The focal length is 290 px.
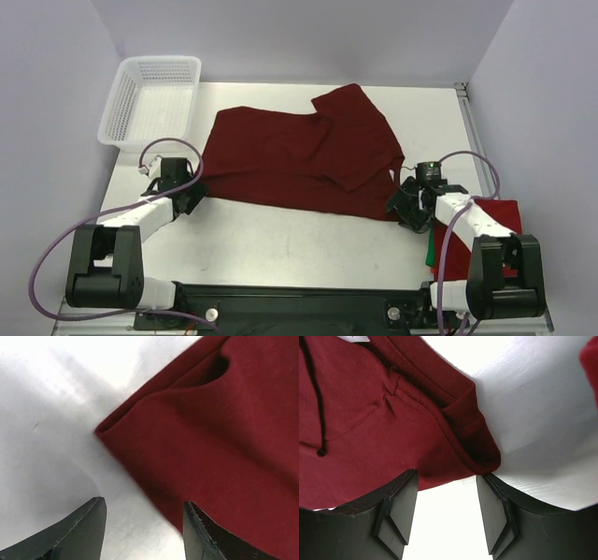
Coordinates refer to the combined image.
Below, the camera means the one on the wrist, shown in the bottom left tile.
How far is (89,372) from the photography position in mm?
133

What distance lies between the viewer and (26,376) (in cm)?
12.4

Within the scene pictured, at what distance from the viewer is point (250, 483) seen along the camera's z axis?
18.9cm

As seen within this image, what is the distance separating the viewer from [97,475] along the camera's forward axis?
0.479 ft

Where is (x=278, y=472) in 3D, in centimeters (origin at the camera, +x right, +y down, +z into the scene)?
(8.8, 1.7, 19.6)

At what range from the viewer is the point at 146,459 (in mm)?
152

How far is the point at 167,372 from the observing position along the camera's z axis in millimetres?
147

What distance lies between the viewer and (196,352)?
5.96 inches

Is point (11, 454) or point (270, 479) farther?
point (270, 479)

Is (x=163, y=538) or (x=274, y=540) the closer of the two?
(x=163, y=538)

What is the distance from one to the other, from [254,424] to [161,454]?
0.194 feet

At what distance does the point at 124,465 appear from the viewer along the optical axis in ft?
0.489

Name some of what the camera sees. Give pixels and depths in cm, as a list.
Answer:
- cloth (287, 440): 19.3 cm

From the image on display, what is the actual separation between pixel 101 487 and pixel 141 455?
2.6 centimetres

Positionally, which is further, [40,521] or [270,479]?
[270,479]

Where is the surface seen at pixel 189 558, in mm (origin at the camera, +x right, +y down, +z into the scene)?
(16, 45, 114)

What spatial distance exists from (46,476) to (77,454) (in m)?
0.018

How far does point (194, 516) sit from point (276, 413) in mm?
106
